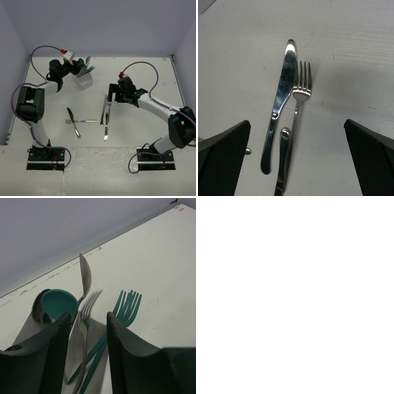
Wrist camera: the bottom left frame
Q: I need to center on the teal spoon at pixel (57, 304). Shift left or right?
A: left
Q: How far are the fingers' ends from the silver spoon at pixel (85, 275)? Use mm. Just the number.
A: 60
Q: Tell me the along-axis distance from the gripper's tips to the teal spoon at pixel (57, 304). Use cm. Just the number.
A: 3.8
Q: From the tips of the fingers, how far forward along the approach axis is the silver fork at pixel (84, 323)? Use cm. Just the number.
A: 4.2
